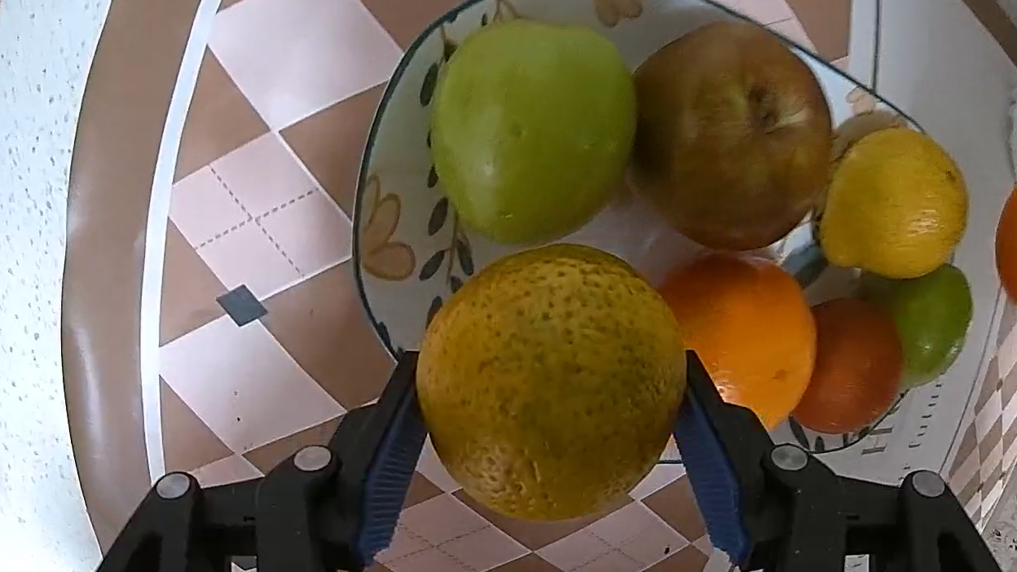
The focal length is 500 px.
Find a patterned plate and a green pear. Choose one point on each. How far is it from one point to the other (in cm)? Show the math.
Patterned plate: pixel (379, 222), depth ≈ 13.3 cm
Green pear: pixel (531, 129), depth ≈ 10.6 cm
Gap across the image ≈ 4.7 cm
Depth gap = 13.3 − 10.6 = 2.7 cm
Distance = √(gap across the image² + depth gap²) = √(4.7² + 2.7²) = 5.4 cm
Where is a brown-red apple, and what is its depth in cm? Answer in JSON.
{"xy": [734, 131], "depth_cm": 11.6}
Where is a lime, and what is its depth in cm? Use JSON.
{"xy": [933, 323], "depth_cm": 16.5}
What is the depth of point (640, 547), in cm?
20.3
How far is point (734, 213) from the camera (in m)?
0.124
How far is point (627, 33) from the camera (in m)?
0.156
